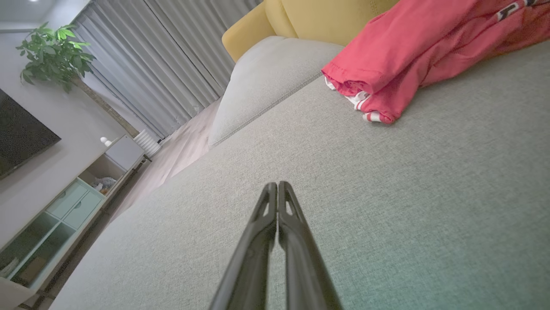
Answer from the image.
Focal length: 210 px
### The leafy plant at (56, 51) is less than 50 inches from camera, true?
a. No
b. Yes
a

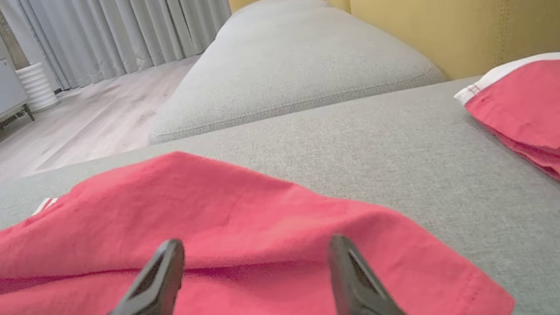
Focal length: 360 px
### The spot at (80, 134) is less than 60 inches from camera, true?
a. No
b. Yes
a

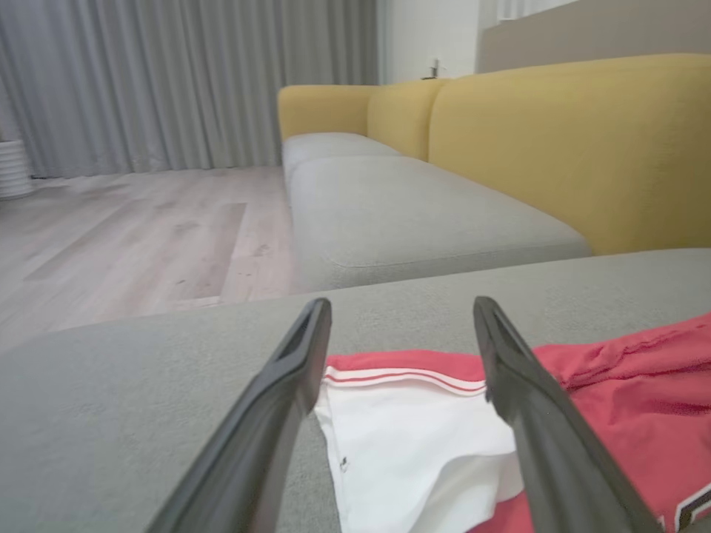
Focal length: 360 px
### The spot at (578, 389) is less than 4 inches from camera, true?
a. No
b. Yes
a

